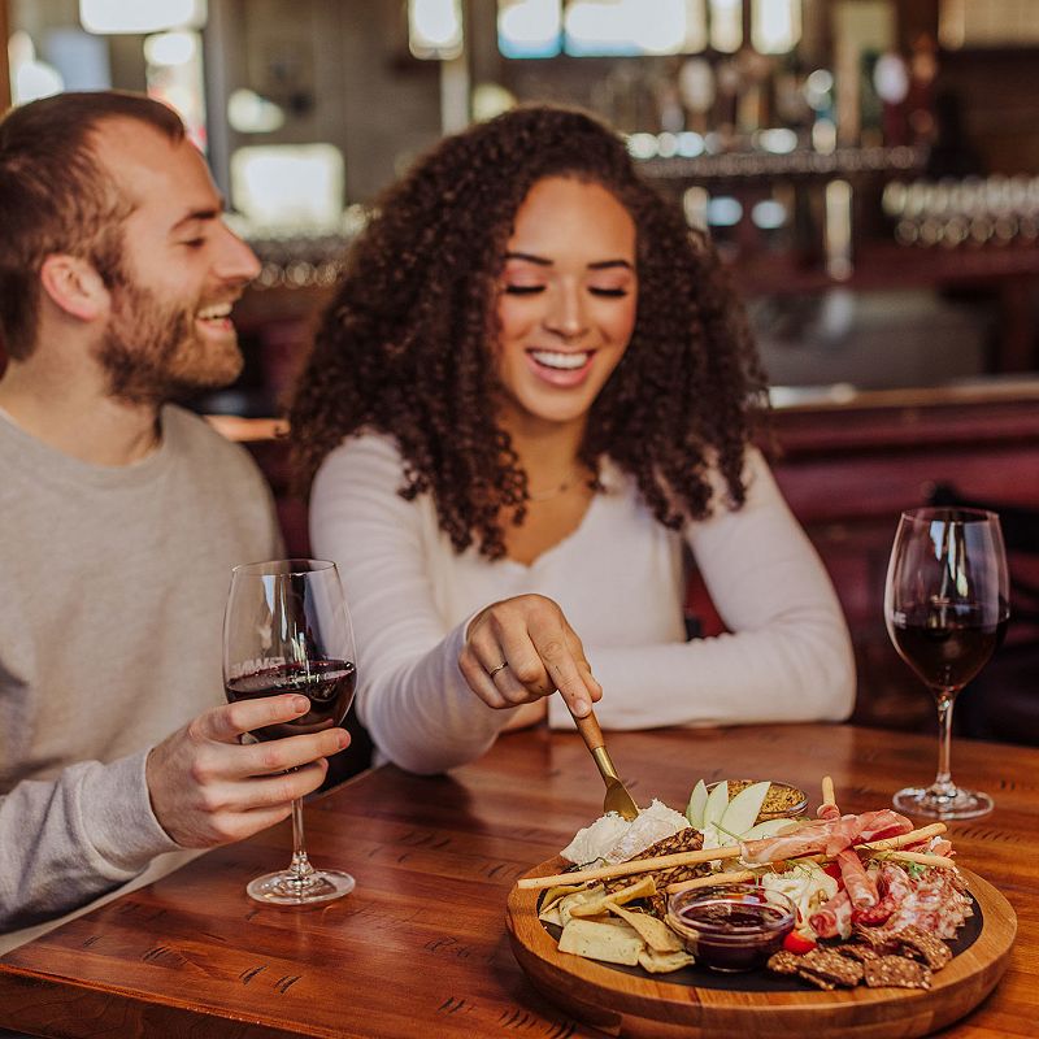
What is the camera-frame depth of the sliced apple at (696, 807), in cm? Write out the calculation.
Edge pixels: (701, 780), (693, 827)
Real size across the view: about 3.7 cm
Apparent size = sqrt((701 - 693)^2 + (827 - 780)^2) = 48 px
Focal length: about 1490 px
Distance from the camera = focal length * real size / apparent size = 1490 * 3.7 / 48 = 114.9 cm
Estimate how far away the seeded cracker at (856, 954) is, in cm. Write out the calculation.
Edge pixels: (836, 947), (878, 955)
Real size across the view: about 2.7 cm
Apparent size = sqrt((878 - 836)^2 + (955 - 947)^2) = 43 px
Distance from the camera = focal length * real size / apparent size = 1490 * 2.7 / 43 = 93.6 cm
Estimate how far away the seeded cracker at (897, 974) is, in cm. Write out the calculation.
Edge pixels: (863, 971), (931, 972)
Real size across the view: about 4.2 cm
Apparent size = sqrt((931 - 863)^2 + (972 - 971)^2) = 68 px
Distance from the camera = focal length * real size / apparent size = 1490 * 4.2 / 68 = 92.0 cm
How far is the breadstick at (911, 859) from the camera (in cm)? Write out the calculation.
Edge pixels: (876, 854), (955, 865)
Real size across the view: about 5.6 cm
Apparent size = sqrt((955 - 876)^2 + (865 - 854)^2) = 80 px
Distance from the camera = focal length * real size / apparent size = 1490 * 5.6 / 80 = 104.3 cm
